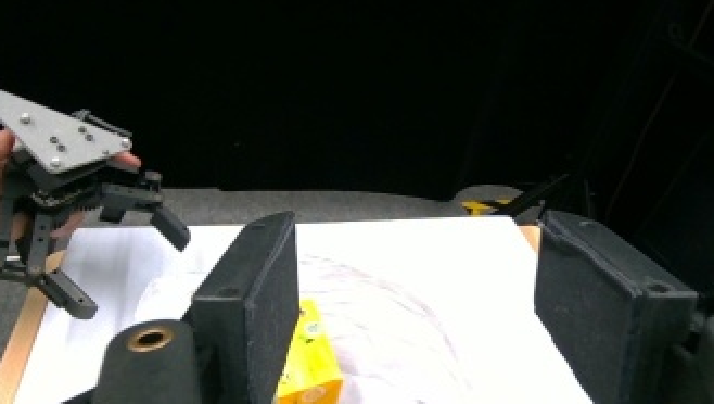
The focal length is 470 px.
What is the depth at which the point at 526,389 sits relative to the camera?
0.409 metres

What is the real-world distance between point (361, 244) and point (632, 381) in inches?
18.10

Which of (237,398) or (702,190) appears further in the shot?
(702,190)

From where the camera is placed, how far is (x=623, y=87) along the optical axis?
48.17 inches

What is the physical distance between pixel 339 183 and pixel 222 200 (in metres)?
0.345

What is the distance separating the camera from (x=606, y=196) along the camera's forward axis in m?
1.426

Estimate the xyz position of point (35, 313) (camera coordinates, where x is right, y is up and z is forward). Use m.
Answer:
(-0.277, -0.097, 0.414)

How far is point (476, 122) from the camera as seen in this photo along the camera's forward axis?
1.369 meters

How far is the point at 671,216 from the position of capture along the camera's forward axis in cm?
141.8

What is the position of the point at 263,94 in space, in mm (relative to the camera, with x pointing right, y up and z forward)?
(-235, 272, 1213)

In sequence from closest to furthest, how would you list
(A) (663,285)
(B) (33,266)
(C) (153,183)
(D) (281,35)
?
(A) (663,285)
(B) (33,266)
(C) (153,183)
(D) (281,35)

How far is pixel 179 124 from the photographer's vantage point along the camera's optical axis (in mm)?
1236

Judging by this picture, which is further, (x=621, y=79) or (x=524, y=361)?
(x=621, y=79)

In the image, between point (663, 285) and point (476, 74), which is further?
point (476, 74)

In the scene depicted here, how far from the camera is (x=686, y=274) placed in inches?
56.20

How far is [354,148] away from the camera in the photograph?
135.9cm

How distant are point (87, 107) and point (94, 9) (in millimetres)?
248

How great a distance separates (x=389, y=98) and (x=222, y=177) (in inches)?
20.45

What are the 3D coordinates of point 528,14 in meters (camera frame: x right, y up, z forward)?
(0.433, 0.473, 1.178)

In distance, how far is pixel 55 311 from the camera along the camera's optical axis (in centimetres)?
41.0

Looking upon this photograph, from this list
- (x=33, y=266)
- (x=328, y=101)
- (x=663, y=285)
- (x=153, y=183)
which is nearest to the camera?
(x=663, y=285)

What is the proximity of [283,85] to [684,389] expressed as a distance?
3.951 ft

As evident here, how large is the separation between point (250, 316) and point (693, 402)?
0.064m
